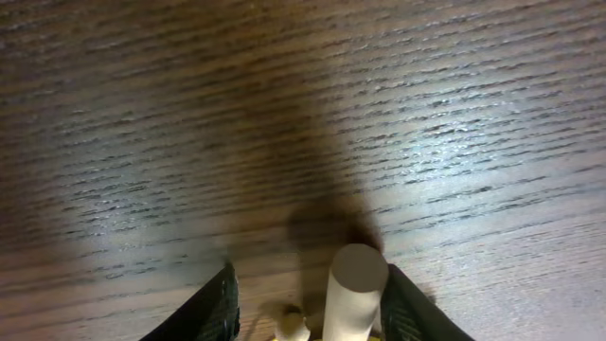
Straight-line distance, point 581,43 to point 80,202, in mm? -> Approx. 119 millimeters.
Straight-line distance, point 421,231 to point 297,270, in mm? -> Approx. 40 millimeters.
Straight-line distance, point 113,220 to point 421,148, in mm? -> Approx. 81 millimeters.
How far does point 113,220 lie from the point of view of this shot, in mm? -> Approx. 80 millimeters.
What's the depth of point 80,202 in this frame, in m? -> Approx. 0.076 meters.
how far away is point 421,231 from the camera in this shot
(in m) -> Approx. 0.092 meters.
